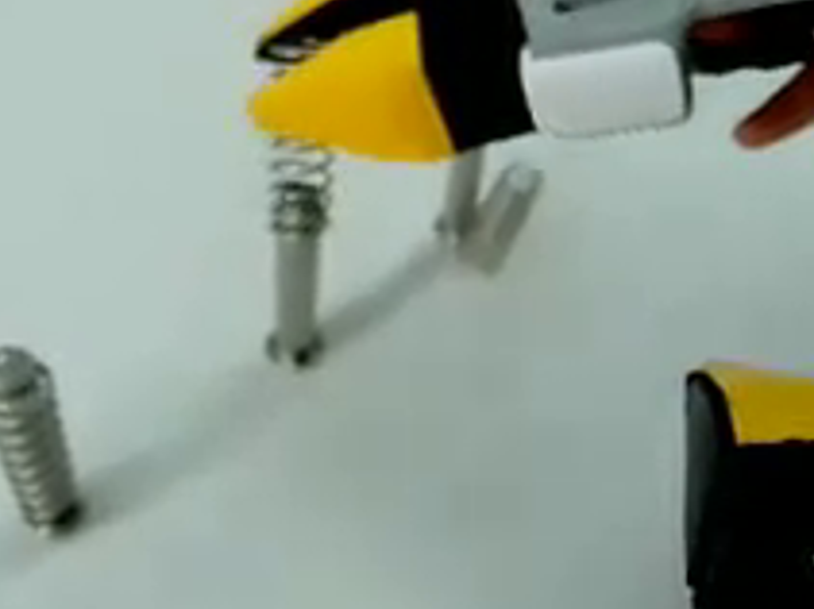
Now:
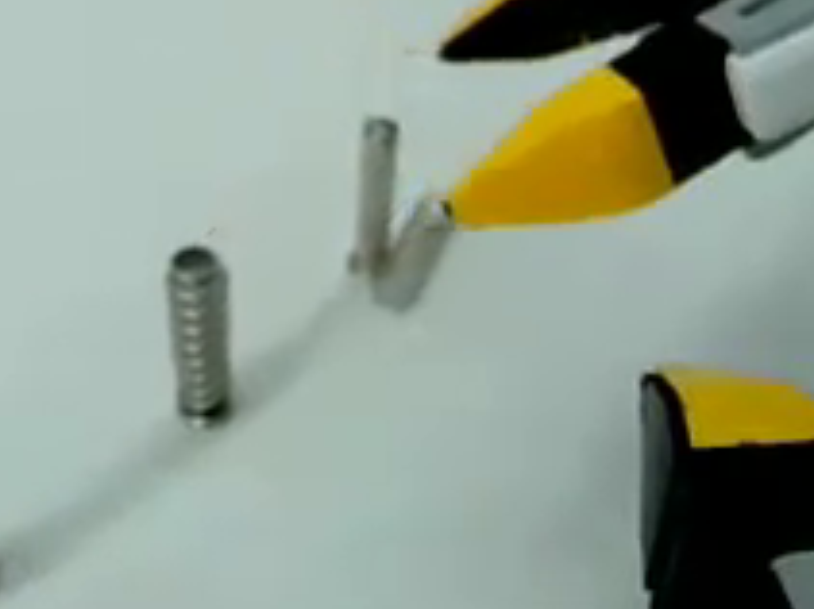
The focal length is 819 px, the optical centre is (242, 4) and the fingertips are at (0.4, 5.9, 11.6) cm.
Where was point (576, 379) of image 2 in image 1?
[642, 367]
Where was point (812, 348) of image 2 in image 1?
out of view
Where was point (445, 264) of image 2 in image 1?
[526, 235]
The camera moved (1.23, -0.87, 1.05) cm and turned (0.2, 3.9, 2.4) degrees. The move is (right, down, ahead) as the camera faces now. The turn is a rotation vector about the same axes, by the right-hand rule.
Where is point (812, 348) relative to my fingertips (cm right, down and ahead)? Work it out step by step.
Match in image 1: out of view, so can't triangulate
Depth by eye ≈ 20.5 cm
Right of the camera ≈ 18.9 cm
Down from the camera ≈ 11.4 cm
Offset = (right, down, depth) - fingertips = (18.9, 11.4, 20.5) - (0.4, 5.9, 11.6) = (18.5, 5.5, 8.9) cm
Between the fingers? no
